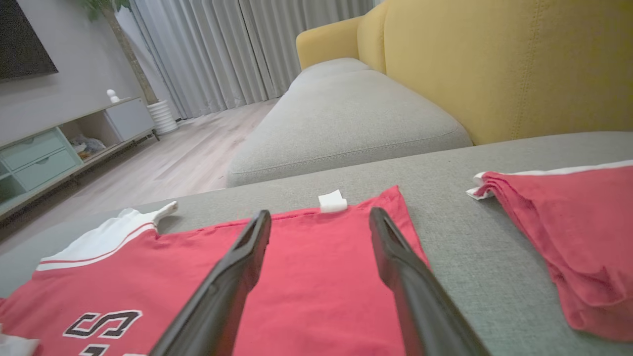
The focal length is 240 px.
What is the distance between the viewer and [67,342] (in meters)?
0.184

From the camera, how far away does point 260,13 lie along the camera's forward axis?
2.964 metres

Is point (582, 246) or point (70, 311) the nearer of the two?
point (582, 246)

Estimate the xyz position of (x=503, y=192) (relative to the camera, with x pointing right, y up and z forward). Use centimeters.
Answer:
(14.1, 0.4, 18.2)

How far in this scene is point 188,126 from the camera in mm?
3083

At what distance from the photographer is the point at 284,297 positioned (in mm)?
176

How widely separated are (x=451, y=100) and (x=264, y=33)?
128.02 inches

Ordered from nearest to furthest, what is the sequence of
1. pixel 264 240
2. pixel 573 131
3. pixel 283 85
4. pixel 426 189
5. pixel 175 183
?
pixel 264 240 < pixel 426 189 < pixel 573 131 < pixel 175 183 < pixel 283 85

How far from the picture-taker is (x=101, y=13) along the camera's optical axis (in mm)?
2471

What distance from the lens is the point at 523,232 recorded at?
0.169 meters

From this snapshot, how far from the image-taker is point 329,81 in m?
1.120

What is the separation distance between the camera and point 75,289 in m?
0.234

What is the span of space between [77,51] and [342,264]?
342.6 cm

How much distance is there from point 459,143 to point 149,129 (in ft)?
9.941

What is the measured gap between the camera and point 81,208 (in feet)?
5.016

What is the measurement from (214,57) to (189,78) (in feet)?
1.585

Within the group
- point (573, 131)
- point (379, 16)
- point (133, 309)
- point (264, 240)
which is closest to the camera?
point (264, 240)

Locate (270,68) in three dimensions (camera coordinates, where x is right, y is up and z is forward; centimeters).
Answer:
(-63.7, 175.3, 329.1)

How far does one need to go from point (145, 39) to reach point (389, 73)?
3.537 metres

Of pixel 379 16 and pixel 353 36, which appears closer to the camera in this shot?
pixel 379 16

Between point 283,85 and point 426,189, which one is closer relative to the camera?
point 426,189

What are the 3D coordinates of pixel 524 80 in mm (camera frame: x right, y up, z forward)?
(344, 196, 392)

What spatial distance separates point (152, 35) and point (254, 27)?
53.50 inches
